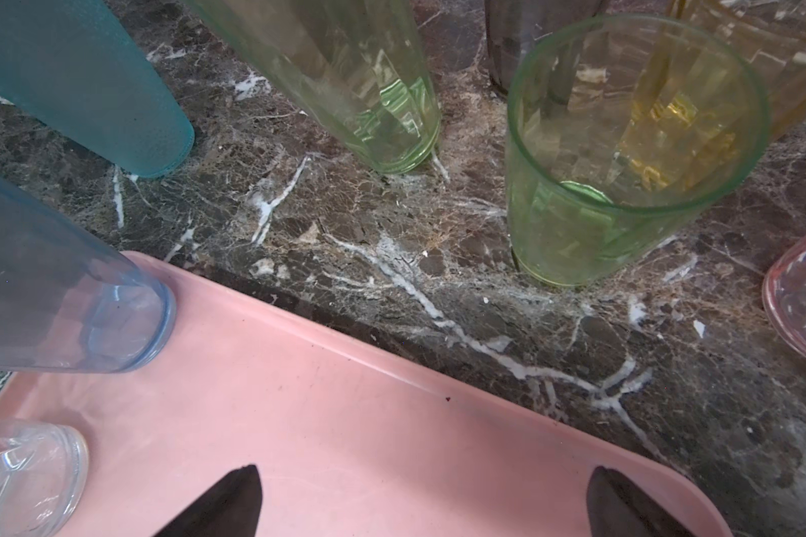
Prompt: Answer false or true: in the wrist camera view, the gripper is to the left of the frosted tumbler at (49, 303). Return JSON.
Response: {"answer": "false"}

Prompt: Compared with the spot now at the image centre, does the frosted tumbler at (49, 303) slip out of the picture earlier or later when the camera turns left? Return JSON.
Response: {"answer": "later"}

